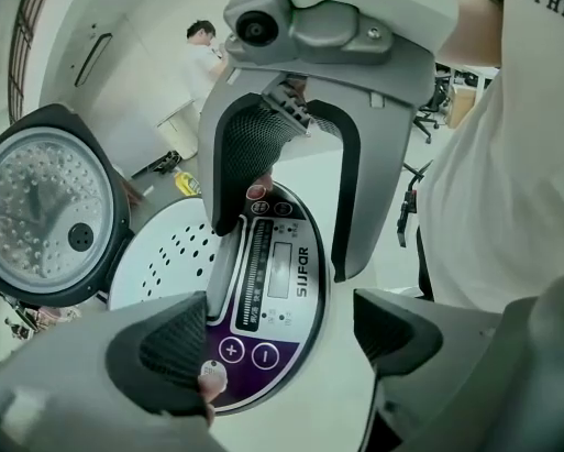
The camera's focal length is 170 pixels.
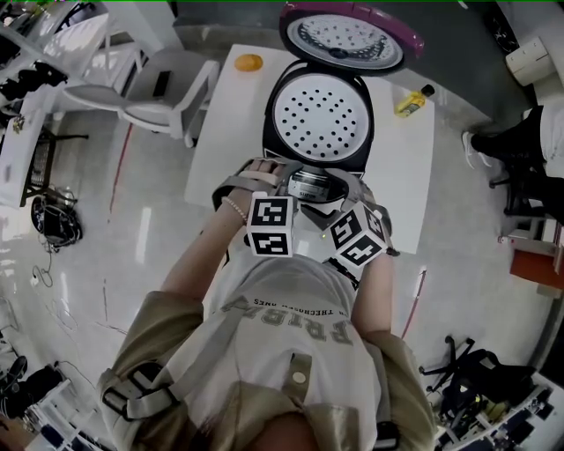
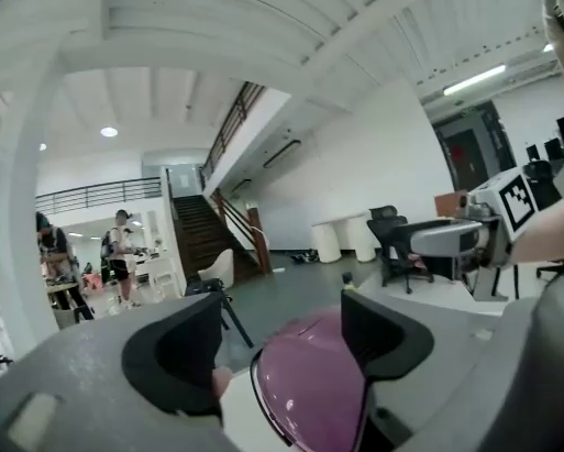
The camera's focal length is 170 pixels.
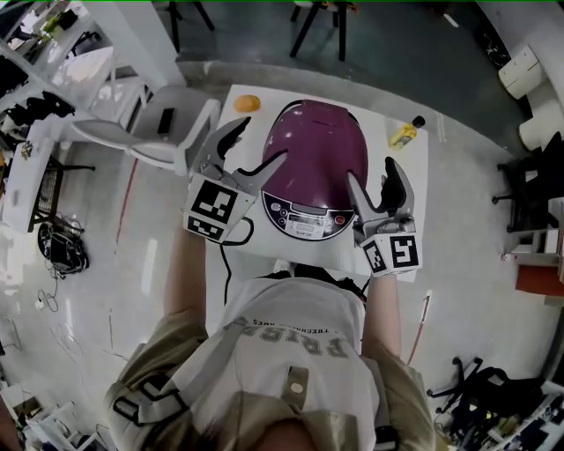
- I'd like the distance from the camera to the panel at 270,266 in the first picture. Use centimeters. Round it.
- approximately 11 cm
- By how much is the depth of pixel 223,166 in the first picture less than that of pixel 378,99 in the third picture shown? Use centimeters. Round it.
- 178 cm
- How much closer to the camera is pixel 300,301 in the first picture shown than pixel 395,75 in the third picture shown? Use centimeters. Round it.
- 144 cm
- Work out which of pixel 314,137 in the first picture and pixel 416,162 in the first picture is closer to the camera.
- pixel 416,162 in the first picture
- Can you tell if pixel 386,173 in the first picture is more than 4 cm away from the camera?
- yes
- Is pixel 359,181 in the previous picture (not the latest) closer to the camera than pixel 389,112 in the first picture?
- no
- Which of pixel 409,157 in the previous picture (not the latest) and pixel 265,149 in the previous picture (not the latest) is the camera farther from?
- pixel 265,149 in the previous picture (not the latest)
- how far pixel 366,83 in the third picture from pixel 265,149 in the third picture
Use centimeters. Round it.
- approximately 236 cm
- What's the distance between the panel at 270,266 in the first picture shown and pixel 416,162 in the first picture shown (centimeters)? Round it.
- approximately 175 cm
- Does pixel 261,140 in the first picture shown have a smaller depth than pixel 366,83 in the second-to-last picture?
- yes
